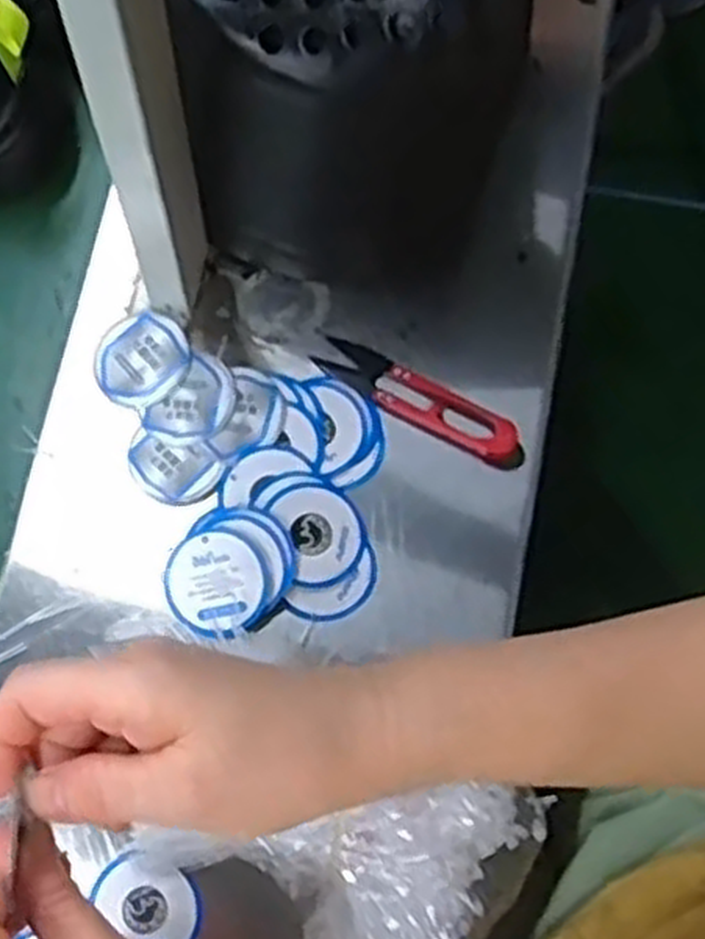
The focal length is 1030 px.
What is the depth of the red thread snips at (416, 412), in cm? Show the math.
Opposite edges: (312, 351), (525, 459)
Physical size: about 11.3 cm
Apparent size = sqrt((525 - 312)^2 + (459 - 351)^2) = 239 px
Depth = focal length * physical size / apparent size = 1030 * 11.3 / 239 = 48.7 cm
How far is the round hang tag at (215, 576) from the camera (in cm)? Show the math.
Opposite edges: (221, 527), (221, 640)
Physical size: about 5.2 cm
Apparent size = 640 - 527 = 113 px
Depth = focal length * physical size / apparent size = 1030 * 5.2 / 113 = 47.4 cm
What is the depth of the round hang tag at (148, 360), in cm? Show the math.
Opposite edges: (105, 395), (179, 324)
Physical size: about 5.1 cm
Apparent size = sqrt((179 - 105)^2 + (395 - 324)^2) = 103 px
Depth = focal length * physical size / apparent size = 1030 * 5.1 / 103 = 51.0 cm
